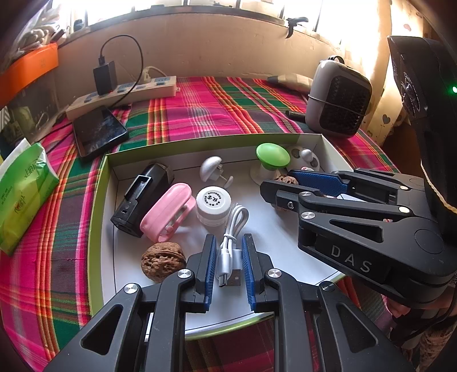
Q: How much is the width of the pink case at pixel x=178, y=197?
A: Around 0.9 inches, I'd say.
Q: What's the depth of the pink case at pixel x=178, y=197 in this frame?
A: The depth is 4.8 inches.
